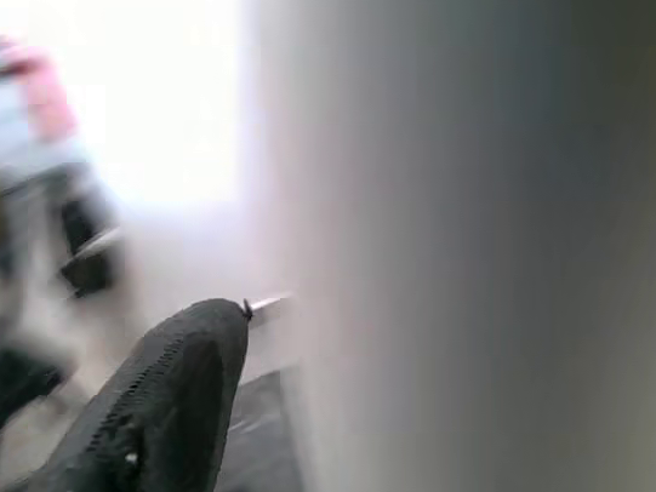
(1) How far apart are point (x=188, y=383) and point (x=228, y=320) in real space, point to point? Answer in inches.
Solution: about 1.1 inches
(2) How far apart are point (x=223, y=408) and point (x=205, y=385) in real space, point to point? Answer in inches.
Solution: about 0.4 inches
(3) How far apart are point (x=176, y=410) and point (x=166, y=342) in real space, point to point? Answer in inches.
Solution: about 1.1 inches
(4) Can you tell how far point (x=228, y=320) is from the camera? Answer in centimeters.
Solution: about 9.9 centimeters
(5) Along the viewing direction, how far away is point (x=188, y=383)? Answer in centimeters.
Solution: about 7.3 centimeters
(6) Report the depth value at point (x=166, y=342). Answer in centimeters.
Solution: about 9.3 centimeters
